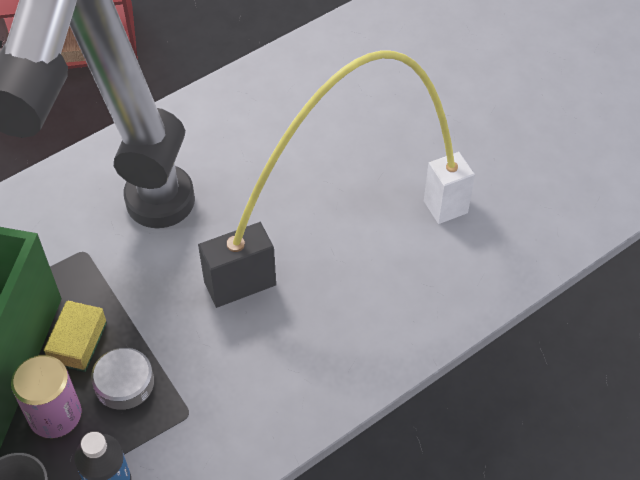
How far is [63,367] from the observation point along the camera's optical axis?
1.43 metres

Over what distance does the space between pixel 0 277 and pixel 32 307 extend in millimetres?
105

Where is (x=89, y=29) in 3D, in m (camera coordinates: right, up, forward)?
(-0.300, 0.274, 1.391)

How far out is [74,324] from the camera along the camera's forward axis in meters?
1.54

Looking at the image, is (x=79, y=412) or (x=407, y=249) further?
(x=407, y=249)

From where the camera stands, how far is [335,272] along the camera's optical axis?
1648mm

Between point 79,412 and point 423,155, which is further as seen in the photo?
point 423,155

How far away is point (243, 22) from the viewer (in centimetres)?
301.5

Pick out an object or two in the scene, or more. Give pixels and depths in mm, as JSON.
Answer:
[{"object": "bottle", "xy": [101, 458], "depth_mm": 1353}, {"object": "can", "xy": [46, 396], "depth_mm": 1401}]

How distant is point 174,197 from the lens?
5.540ft

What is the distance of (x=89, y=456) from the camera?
1346 mm

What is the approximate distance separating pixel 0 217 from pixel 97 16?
471 millimetres

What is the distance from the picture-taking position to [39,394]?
1403mm

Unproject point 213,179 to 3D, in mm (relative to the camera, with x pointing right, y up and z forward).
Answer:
(-175, 99, 1754)

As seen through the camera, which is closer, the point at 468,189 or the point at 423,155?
the point at 468,189

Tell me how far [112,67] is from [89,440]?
49.6cm

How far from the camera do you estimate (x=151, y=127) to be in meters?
1.55

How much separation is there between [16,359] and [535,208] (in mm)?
831
